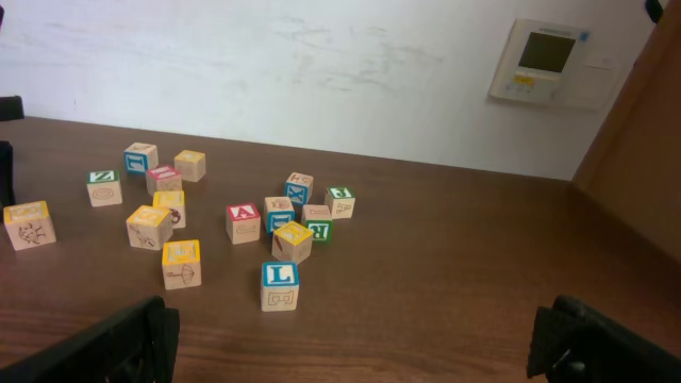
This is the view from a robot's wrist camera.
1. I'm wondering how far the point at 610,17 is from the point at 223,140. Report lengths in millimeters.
~692 mm
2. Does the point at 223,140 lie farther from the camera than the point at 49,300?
yep
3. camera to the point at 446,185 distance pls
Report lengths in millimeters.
~590 mm
